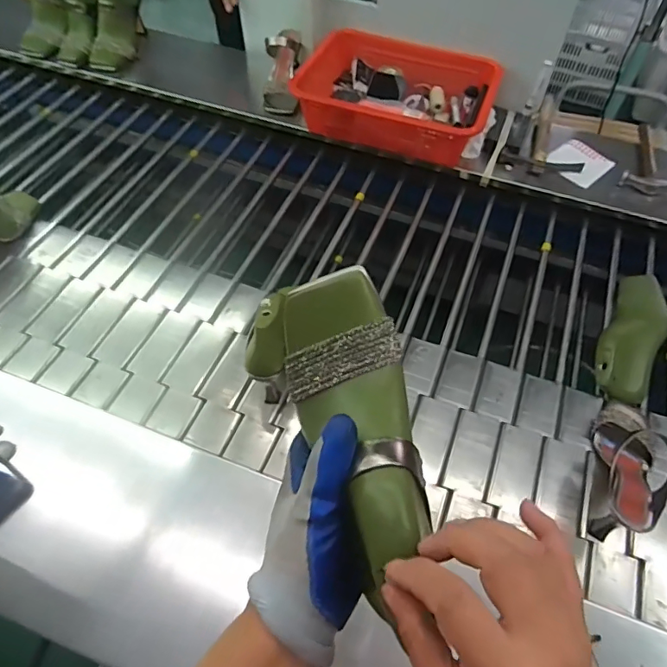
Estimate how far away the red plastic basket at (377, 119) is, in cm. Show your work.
Endpoints: (295, 73), (488, 118)
True span ~ 42.5 cm
Span in pixels = sqrt((488 - 295)**2 + (118 - 73)**2) = 198 px
Focal length ~ 490 px
Distance from the camera = focal length * true span / span in pixels = 490 * 42.5 / 198 = 105.2 cm
